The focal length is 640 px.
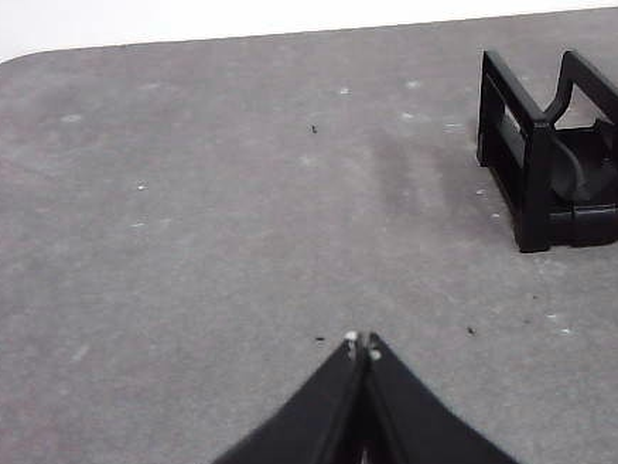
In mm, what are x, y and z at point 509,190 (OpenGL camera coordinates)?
(125, 26, -392)

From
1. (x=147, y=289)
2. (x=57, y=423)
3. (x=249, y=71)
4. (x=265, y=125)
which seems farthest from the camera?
(x=249, y=71)

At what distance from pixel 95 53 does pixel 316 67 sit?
26.7 centimetres

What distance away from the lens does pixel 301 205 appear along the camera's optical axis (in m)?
0.42

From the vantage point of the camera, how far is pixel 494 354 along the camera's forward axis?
29.2 cm

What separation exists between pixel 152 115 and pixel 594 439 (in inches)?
17.72

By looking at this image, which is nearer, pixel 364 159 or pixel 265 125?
pixel 364 159

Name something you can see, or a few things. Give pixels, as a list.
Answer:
- rack (607, 156)

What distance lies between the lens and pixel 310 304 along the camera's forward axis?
336mm

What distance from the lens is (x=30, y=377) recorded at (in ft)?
1.02

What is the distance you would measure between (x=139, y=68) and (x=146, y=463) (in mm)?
511

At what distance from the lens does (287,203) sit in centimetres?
42.6

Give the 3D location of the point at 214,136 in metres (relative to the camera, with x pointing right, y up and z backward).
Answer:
(-0.076, 0.077, -0.525)

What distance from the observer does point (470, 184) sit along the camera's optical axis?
42.5 cm

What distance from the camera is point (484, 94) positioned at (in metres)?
0.43

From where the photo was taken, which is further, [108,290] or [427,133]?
[427,133]

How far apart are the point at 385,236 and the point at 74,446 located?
19.6 centimetres

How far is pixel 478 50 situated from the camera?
64.9cm
